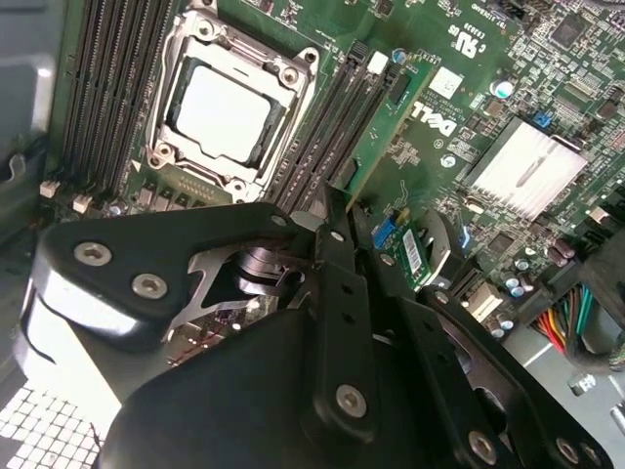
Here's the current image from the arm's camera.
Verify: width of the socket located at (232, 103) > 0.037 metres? Yes.
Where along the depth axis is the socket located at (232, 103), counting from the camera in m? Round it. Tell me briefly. From the viewpoint of this photo, the socket located at (232, 103) is 0.20 metres away.
